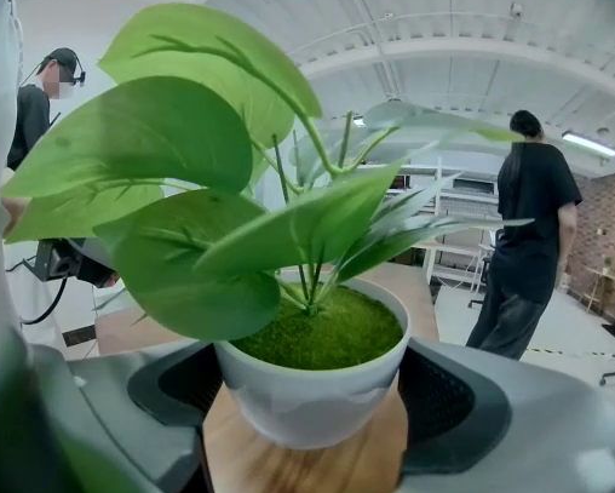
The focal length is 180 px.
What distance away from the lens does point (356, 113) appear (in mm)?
2951

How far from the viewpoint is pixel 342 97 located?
251.5 centimetres

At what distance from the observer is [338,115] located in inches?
123.09

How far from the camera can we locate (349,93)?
2397 mm

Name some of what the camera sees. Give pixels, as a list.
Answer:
- potted plant (311, 353)
